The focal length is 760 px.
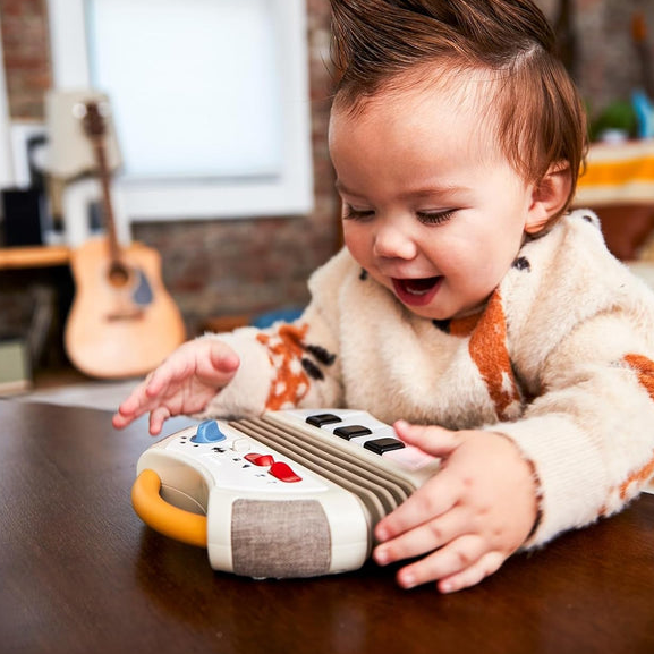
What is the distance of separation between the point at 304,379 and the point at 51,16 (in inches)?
101

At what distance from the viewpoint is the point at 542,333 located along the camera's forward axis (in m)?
0.64

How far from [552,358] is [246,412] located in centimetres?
31

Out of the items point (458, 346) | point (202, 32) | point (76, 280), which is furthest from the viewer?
point (202, 32)

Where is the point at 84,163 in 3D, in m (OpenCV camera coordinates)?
(-0.85, -0.57, 2.70)

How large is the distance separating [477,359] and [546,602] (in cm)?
32

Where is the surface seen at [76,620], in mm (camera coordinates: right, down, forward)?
(-128, 151, 396)

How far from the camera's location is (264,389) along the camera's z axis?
0.78 metres

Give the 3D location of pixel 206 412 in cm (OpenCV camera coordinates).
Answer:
(-12, 8, 76)

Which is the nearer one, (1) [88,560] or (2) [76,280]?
(1) [88,560]

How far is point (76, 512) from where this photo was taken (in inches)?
21.8

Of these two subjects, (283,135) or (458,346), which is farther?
(283,135)

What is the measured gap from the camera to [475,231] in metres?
0.64

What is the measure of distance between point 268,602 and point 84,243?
2.53 meters

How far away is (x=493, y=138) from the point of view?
2.06 ft

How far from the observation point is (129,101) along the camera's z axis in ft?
10.3

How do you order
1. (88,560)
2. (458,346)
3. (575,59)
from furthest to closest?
1. (575,59)
2. (458,346)
3. (88,560)

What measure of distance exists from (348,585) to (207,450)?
0.52 ft

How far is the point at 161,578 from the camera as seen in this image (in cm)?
44

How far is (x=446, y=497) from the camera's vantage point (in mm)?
434

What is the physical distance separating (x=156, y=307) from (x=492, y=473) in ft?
8.01

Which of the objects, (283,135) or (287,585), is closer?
(287,585)

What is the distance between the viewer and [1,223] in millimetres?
2792
